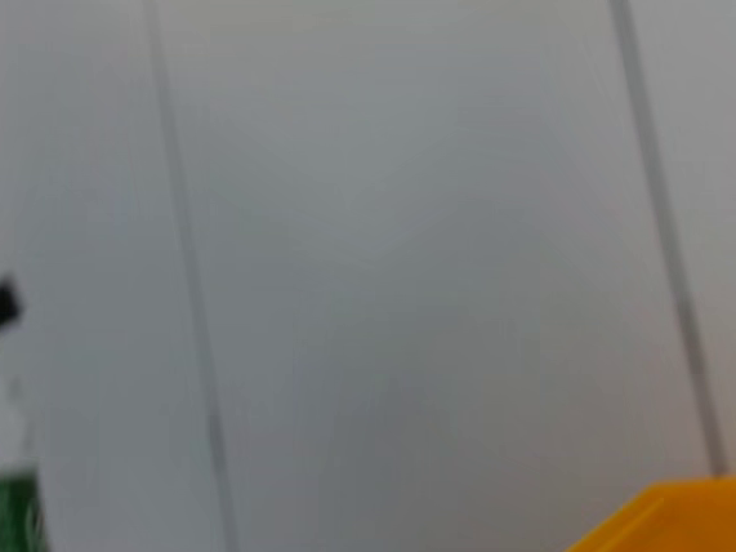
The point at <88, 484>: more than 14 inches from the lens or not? yes
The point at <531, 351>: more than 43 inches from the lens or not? no
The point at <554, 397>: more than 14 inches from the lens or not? yes
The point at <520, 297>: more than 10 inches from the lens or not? yes
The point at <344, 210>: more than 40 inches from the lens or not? no
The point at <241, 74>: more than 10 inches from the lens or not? yes
